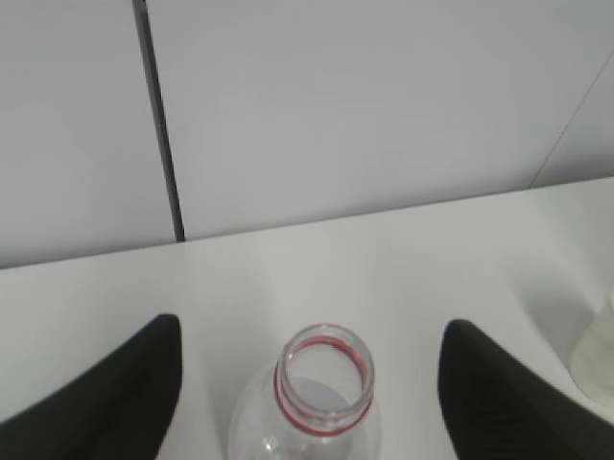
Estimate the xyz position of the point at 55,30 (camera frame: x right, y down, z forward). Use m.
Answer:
(-0.151, -0.111, 0.281)

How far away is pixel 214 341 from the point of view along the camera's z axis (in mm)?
393

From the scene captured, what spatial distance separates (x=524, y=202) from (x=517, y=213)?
0.020 metres

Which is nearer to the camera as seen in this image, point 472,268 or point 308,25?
point 308,25

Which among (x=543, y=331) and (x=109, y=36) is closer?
(x=109, y=36)

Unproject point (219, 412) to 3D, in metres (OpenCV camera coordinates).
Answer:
(-0.069, 0.149, 0.359)

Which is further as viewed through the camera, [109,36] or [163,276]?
[163,276]

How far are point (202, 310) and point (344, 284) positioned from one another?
12.8 cm

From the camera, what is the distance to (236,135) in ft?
1.246

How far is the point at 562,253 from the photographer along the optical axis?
1.554 feet

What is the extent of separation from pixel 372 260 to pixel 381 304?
0.158ft

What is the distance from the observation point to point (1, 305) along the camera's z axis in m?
0.383

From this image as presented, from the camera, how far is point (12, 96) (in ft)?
0.999

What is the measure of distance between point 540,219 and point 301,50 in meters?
0.323

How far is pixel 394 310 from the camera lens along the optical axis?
411 mm

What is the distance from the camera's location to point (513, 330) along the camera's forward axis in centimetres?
41.2

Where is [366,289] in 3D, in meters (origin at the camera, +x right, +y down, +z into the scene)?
(0.051, 0.066, 0.425)

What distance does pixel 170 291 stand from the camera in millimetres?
412

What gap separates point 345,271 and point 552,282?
0.196 meters

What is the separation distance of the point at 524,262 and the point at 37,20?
44.1 centimetres

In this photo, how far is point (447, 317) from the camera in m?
0.410
